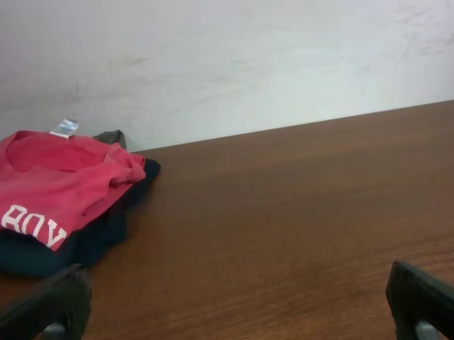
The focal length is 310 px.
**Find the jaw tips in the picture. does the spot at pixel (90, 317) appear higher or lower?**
lower

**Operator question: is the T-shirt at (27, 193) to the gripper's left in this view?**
yep

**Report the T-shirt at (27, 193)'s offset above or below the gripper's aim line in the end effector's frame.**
down 9.5cm

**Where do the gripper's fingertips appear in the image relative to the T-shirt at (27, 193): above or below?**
below

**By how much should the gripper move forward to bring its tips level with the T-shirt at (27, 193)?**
21.5cm

